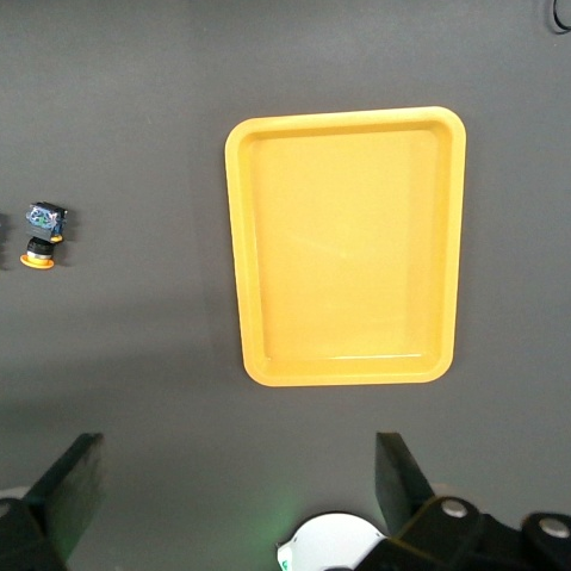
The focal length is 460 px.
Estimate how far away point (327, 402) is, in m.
0.641
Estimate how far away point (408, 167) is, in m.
0.538
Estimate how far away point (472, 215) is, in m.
0.548
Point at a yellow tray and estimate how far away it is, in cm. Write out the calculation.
Pixel: (347, 198)
Edges: (343, 114), (353, 383)
Size in pixels = √((353 − 343)² + (383 − 114)²) = 269 px
Physical size ≈ 33.3 cm
Distance from the camera = focal length × physical size ÷ size in pixels = 460 × 33.3 ÷ 269 = 56.9 cm
